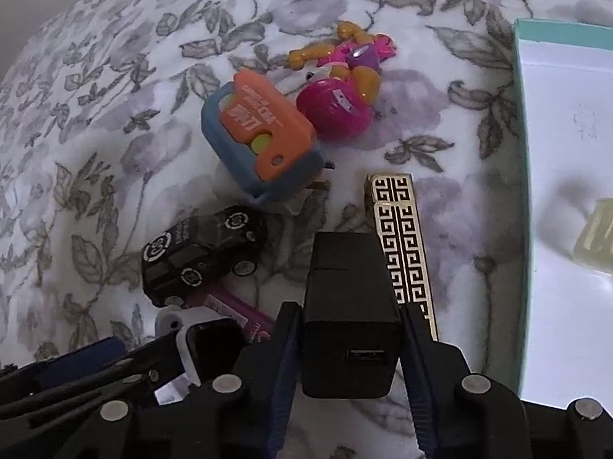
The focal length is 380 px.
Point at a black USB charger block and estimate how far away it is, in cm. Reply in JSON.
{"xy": [349, 315], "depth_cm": 10.4}
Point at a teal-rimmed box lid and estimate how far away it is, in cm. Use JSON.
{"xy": [525, 161], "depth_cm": 14.5}
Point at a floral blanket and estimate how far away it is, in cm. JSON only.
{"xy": [105, 124], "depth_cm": 27.2}
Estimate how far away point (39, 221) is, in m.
0.255
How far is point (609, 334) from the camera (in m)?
0.128
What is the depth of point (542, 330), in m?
0.138
